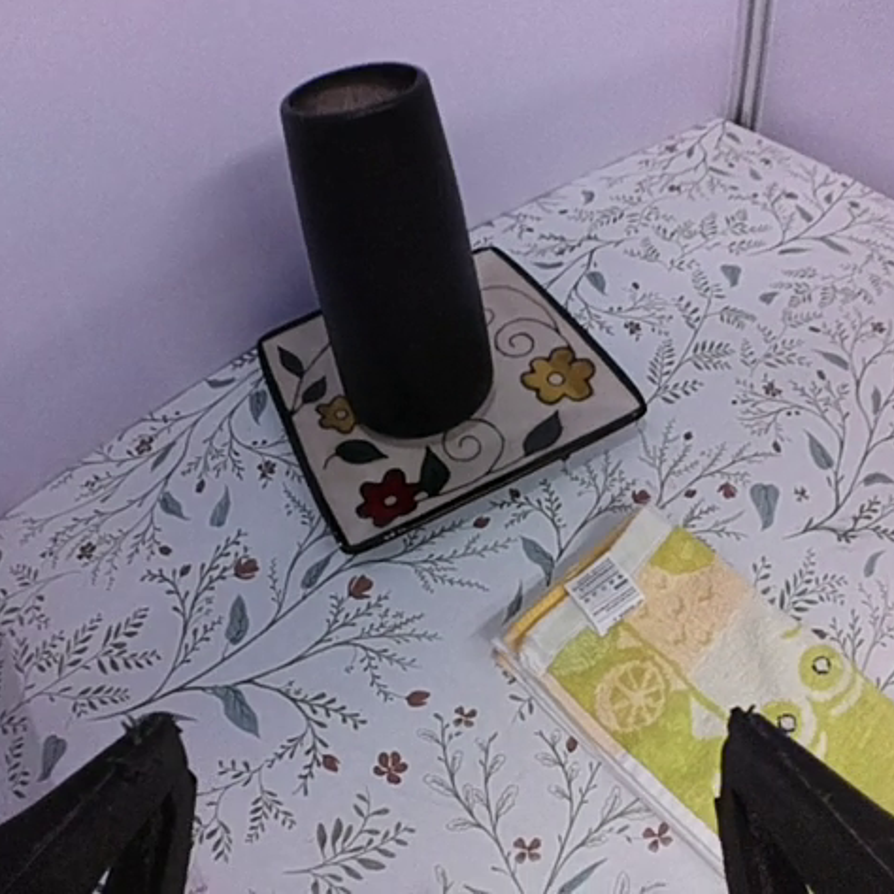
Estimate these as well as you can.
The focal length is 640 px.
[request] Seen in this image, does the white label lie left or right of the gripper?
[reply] right
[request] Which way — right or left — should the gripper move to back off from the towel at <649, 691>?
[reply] left
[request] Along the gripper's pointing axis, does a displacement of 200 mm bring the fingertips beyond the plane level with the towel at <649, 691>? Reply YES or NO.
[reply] YES
